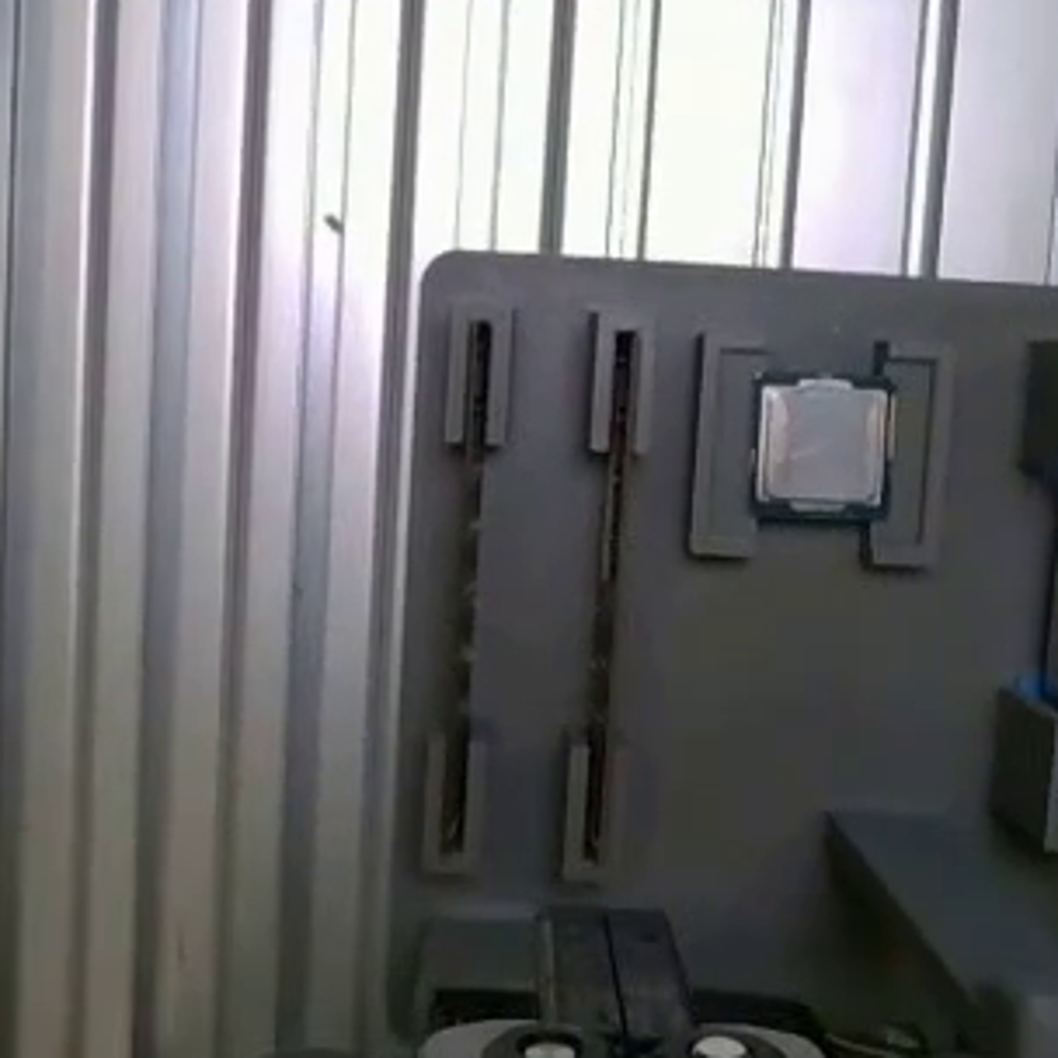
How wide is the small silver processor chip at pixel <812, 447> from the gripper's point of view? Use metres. To fit around the small silver processor chip at pixel <812, 447>, the fingers should spread 0.033 m.
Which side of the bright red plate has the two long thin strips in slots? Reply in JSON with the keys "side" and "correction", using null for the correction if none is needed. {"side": "left", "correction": "The plate is dark grey, not bright red."}
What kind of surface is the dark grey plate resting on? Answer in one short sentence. It is resting on a shiny metal surface with long parallel ridges and grooves.
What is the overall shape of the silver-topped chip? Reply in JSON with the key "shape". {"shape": "square"}
